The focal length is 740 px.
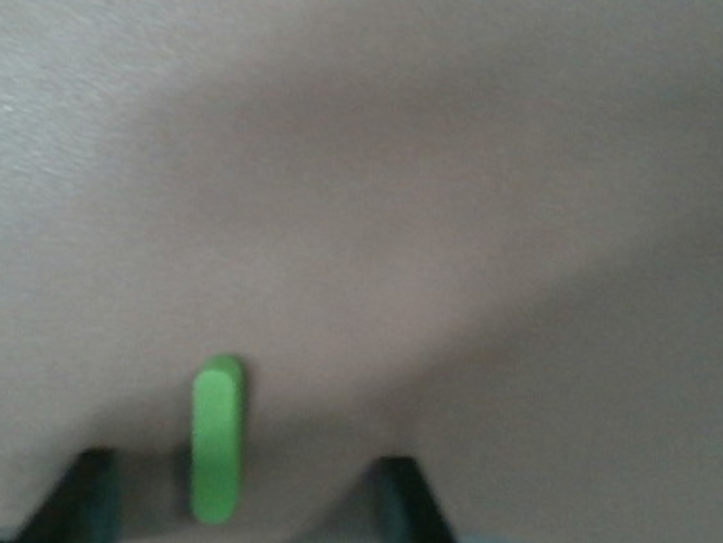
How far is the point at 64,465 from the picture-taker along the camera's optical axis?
0.15 meters

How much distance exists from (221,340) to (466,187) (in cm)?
5.5

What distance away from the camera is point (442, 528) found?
129 millimetres

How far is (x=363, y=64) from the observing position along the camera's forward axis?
13.4 centimetres

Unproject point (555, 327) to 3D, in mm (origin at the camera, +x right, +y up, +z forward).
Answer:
(37, -10, 147)

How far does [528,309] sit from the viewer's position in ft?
0.48

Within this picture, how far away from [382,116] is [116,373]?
2.84 inches

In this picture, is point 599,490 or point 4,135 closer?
point 4,135

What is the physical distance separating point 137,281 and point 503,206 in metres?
0.07

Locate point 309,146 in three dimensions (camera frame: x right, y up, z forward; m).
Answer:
(-0.010, 0.023, 0.137)

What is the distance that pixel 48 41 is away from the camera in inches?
5.10

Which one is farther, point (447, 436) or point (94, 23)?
point (447, 436)

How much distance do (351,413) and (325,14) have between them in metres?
0.08

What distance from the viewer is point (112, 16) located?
12.9cm

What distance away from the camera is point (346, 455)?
15.1cm

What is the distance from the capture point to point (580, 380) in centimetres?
15.0

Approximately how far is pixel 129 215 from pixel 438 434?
74 mm

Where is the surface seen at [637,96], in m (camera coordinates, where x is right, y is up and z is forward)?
(0.050, 0.032, 0.138)

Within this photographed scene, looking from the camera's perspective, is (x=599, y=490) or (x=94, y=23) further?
(x=599, y=490)

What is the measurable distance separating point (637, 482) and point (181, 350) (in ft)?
0.31

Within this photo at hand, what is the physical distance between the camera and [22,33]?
0.13 meters
